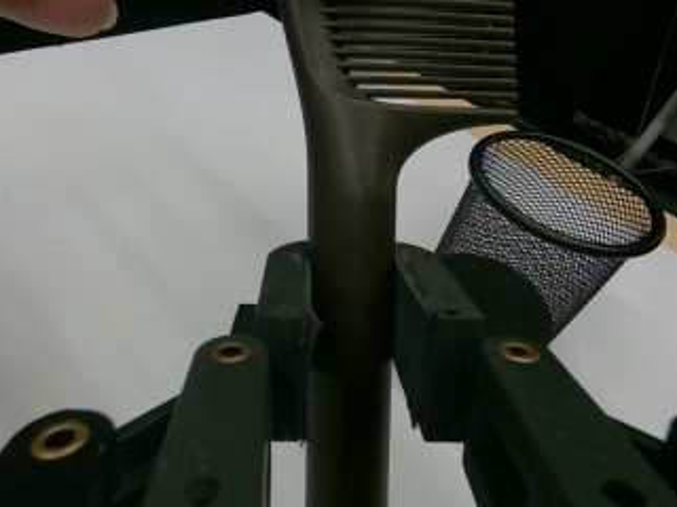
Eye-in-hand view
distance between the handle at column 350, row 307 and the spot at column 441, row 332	2 centimeters.
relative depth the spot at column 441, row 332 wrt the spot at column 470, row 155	-16 centimeters.
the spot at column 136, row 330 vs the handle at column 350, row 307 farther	The spot at column 136, row 330.
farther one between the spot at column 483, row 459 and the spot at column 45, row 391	The spot at column 45, row 391.
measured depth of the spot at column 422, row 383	7 centimeters.
